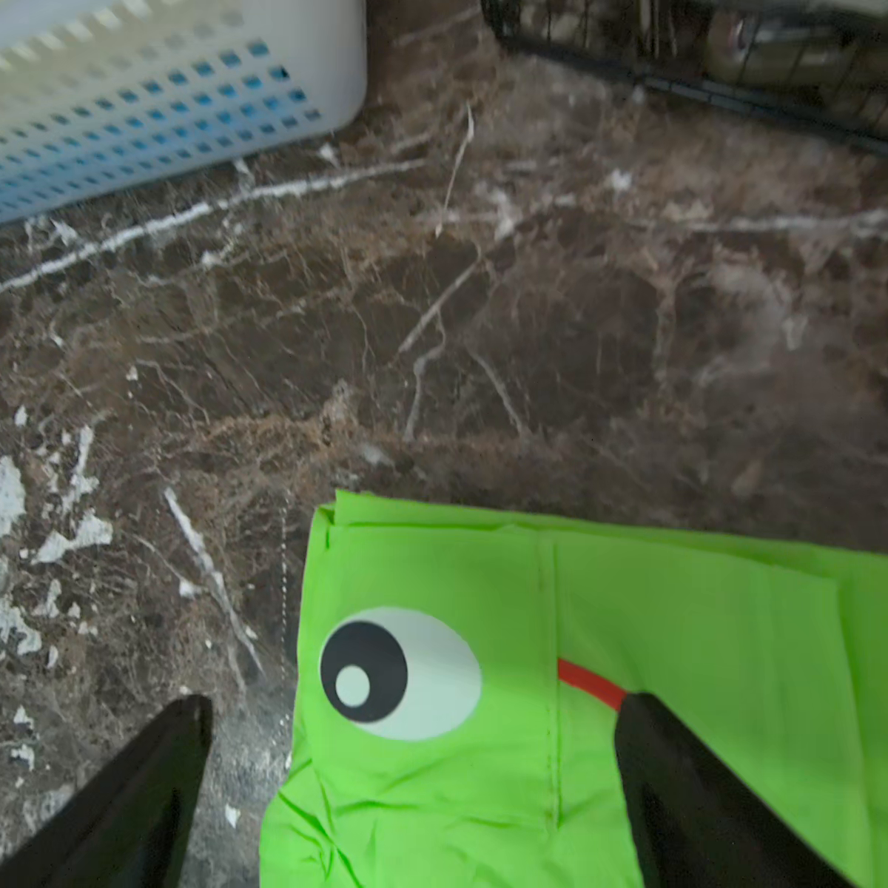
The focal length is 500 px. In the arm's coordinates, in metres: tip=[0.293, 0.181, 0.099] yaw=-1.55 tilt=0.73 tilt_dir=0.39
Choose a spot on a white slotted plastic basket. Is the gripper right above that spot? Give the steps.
White slotted plastic basket: pixel (45, 103)
Where the gripper would land: (461, 667)
Gap right in the picture ≈ -0.133 m
Gap up in the picture ≈ 0.173 m
Picture right, in the arm's axes = (cos(yaw), sin(yaw)) = (cos(-1.55), sin(-1.55)) = (0.021, -1.000)
Picture up, in the arm's axes = (-sin(yaw), cos(yaw)) = (1.000, 0.021)
Move = gap right * picture right + gap up * picture up = -0.133 * (0.021, -1.000) + 0.173 * (1.000, 0.021) = (0.170, 0.137) m
New position = tip + move = (0.293, 0.181) + (0.170, 0.137) = (0.463, 0.318) m
Distance to move = sqrt(0.170^2 + 0.137^2) = 0.218 m
Lined up (within 0.02 m)? 0.218 >= 0.02, so no
